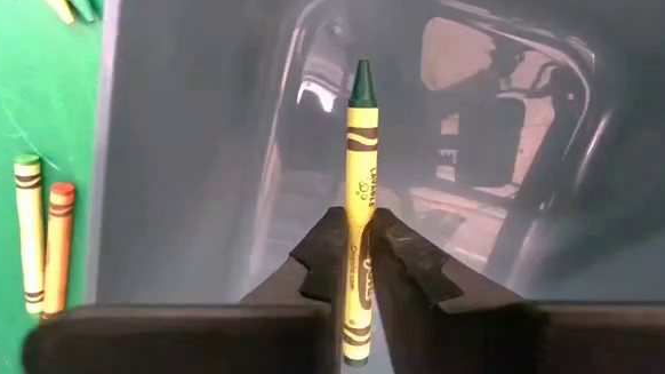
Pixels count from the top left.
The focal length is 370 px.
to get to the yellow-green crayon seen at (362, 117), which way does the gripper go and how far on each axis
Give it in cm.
left: 0.2 cm, then up: 3.4 cm, then back: 0.3 cm
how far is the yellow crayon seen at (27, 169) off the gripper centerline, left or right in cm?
left: 14.3 cm
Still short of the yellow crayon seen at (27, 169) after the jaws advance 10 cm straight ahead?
no
